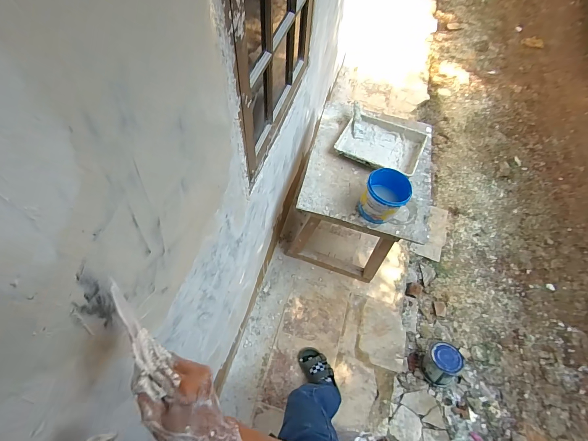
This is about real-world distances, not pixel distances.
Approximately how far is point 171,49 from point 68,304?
318 millimetres

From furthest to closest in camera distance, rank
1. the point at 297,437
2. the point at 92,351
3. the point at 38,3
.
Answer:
the point at 297,437, the point at 92,351, the point at 38,3

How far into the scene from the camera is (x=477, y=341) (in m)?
1.678

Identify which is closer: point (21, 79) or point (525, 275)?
point (21, 79)

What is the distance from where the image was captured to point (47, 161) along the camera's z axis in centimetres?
25.5

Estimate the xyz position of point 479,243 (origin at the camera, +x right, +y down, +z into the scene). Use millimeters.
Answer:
(1237, 152, 2010)

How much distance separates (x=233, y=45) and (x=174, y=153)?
0.250 m

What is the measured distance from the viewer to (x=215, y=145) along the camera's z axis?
1.905 feet

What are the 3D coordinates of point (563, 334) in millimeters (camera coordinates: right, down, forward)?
(1579, 669, 1772)

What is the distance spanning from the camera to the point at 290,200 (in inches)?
69.44

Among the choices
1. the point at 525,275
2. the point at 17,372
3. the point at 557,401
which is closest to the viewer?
the point at 17,372

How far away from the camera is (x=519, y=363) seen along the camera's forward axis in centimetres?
165.8

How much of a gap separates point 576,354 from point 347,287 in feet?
4.572

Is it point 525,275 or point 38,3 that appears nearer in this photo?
point 38,3

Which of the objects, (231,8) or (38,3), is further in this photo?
(231,8)

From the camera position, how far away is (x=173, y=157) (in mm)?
447

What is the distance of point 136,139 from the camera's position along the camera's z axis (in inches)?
14.12

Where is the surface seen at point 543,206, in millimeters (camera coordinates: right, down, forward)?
(1836, -107, 2224)

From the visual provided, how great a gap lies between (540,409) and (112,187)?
218.2cm

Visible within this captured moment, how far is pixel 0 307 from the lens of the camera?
253mm

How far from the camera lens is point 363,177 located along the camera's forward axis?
1306mm

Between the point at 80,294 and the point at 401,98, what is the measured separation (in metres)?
2.664

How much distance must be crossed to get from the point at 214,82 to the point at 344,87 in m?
2.180
